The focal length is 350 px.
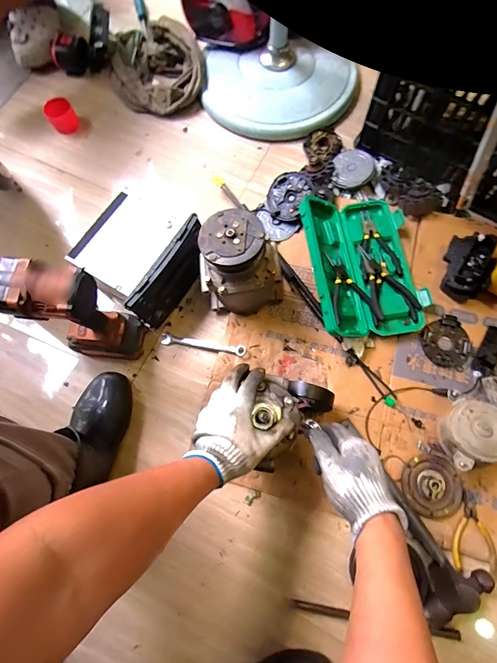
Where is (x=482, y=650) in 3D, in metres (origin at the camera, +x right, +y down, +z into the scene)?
(0.376, 0.512, 0.569)

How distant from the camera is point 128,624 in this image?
1.903 feet

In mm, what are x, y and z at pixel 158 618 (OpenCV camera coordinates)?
(-148, 474, 586)

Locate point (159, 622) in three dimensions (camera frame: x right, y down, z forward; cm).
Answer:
(-14.6, 48.0, 58.5)

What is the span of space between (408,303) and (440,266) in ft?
0.38

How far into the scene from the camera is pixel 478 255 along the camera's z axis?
0.66m

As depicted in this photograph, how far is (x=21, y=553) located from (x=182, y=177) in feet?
2.67

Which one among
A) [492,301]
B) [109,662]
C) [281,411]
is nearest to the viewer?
[281,411]

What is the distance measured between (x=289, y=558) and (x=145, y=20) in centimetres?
138.2

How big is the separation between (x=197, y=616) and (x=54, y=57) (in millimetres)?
1312

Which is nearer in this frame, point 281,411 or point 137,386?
point 281,411

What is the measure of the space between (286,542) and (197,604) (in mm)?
177

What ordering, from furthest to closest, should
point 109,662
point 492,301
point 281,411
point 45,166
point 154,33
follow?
point 154,33, point 45,166, point 492,301, point 109,662, point 281,411

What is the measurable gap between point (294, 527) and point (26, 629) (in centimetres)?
49.0

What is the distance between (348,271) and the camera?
70.6 centimetres

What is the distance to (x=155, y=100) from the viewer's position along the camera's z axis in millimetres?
879

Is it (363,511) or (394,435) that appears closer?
(363,511)

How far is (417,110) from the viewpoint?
2.261 feet

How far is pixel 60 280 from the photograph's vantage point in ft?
1.48

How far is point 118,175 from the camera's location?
0.86 m

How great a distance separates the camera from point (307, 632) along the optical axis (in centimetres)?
56.5

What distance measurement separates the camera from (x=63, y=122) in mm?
870
